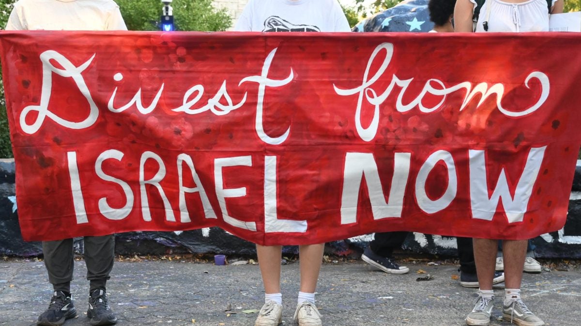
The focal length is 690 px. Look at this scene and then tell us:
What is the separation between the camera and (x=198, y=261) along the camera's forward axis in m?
5.61

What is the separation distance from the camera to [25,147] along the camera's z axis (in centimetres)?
378

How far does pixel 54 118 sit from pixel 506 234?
2.55 m

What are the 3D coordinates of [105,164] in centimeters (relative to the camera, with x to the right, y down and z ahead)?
(-102, 1, 383)

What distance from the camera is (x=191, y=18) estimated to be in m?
25.4

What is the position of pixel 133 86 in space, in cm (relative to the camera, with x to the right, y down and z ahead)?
(-86, -42, 381)

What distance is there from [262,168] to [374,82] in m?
0.77

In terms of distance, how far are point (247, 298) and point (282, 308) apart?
1.38 feet

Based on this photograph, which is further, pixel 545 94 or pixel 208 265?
pixel 208 265

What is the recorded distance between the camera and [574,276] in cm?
507

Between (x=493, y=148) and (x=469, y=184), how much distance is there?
0.76 ft

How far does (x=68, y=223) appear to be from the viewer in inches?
151

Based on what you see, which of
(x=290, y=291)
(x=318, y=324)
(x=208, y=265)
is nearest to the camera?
(x=318, y=324)

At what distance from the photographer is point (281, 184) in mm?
3811

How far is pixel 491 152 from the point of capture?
3.80m

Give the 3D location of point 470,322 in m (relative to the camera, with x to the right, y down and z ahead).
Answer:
(0.99, 0.88, 3.81)

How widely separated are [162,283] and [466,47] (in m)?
2.58

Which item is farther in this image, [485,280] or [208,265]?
[208,265]

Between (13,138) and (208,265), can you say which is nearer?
(13,138)

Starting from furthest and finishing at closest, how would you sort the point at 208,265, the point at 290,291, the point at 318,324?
1. the point at 208,265
2. the point at 290,291
3. the point at 318,324

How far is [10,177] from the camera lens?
18.3ft

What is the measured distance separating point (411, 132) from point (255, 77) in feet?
2.98

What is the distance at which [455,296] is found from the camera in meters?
4.48
